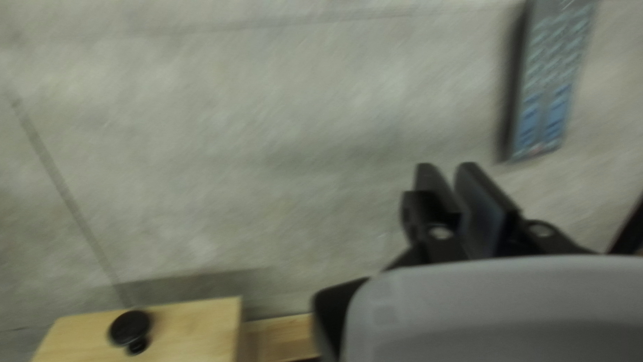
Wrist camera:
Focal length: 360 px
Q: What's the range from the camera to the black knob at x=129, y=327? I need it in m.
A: It's about 0.282 metres away.
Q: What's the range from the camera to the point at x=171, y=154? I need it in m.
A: It's about 0.323 metres away.
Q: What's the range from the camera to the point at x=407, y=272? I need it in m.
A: It's about 0.081 metres away.
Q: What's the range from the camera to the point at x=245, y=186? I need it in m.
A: It's about 0.353 metres away.
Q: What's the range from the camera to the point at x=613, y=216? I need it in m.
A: It's about 0.435 metres away.
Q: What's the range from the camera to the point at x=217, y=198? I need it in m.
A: It's about 0.358 metres away.
